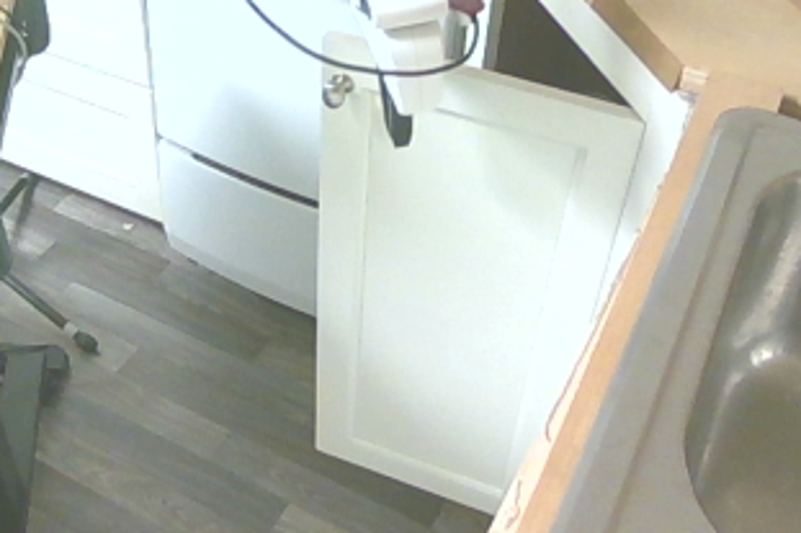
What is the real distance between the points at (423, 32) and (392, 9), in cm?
3.4
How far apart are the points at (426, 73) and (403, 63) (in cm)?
2.2
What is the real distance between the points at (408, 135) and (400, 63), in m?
0.17
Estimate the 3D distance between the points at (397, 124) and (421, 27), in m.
0.16
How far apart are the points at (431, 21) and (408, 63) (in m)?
0.04
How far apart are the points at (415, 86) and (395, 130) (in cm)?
13.7
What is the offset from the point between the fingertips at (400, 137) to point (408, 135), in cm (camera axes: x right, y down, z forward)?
0.7, -0.2, -1.3
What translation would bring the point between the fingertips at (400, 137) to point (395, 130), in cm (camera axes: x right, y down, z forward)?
-0.6, -0.7, -2.2
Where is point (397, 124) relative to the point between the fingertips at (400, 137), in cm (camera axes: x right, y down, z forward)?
-0.4, -1.2, -2.6
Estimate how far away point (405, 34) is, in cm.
80.9
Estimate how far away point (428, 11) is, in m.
0.80
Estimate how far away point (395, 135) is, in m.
0.96
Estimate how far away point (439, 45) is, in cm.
81.2
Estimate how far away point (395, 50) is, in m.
0.81
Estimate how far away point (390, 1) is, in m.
0.80
